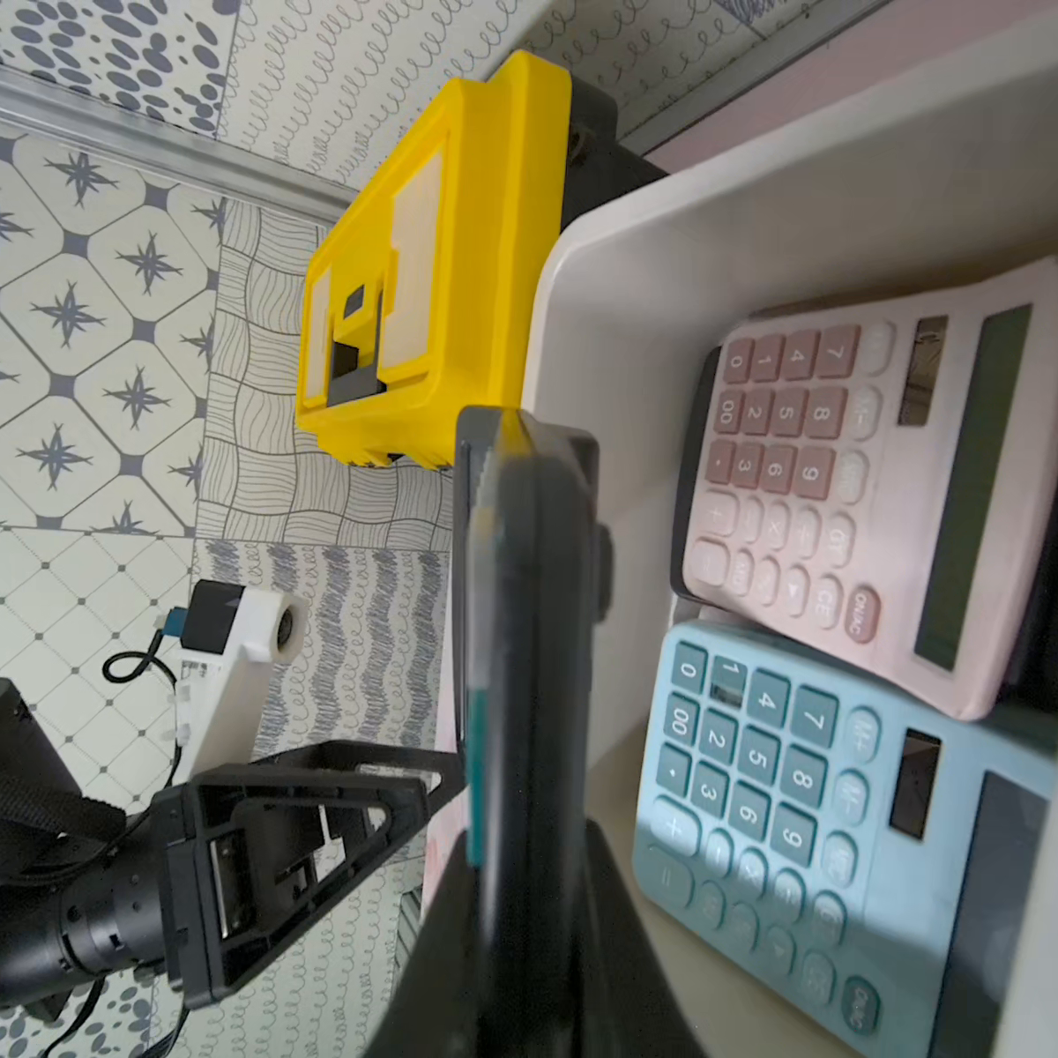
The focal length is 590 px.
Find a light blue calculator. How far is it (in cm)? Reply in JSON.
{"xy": [838, 817], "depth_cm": 20.5}
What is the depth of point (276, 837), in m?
0.22
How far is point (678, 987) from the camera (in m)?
0.24
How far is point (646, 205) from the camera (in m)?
0.20
